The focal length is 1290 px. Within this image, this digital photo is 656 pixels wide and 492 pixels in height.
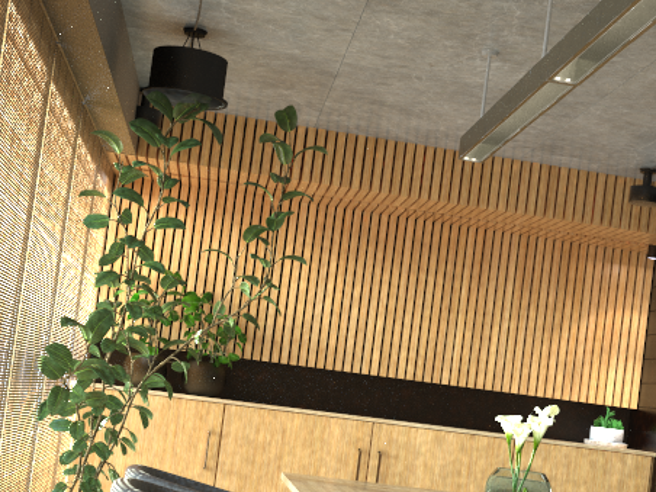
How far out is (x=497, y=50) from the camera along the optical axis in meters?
7.50

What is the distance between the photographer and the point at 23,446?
7.66m

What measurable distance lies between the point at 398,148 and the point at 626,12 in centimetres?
574

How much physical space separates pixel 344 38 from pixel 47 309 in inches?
95.8

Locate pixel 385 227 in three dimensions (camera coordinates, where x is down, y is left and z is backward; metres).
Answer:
(-0.16, -0.51, -11.44)

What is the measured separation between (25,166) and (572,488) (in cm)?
607

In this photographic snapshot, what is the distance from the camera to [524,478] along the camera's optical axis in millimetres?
5374

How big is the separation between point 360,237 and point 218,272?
4.21ft

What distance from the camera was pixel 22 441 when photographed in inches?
300

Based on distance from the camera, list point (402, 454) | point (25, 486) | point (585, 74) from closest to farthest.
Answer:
1. point (585, 74)
2. point (25, 486)
3. point (402, 454)

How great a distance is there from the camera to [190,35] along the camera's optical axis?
26.3 ft

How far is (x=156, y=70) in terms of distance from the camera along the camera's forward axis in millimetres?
7832

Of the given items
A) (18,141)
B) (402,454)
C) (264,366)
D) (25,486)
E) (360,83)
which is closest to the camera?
(18,141)

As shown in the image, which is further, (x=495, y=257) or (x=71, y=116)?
(x=495, y=257)

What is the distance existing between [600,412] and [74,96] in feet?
19.5

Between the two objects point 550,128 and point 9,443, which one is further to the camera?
point 550,128

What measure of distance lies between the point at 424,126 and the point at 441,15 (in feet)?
9.06

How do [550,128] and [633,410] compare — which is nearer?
[550,128]

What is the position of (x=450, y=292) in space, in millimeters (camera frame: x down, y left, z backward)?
(415, -1095, -11440)

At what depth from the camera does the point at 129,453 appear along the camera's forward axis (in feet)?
34.2

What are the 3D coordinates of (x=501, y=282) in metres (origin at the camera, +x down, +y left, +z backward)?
(0.33, -1.56, -11.49)

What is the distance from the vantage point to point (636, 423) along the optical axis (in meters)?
11.5

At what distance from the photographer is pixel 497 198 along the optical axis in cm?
1040
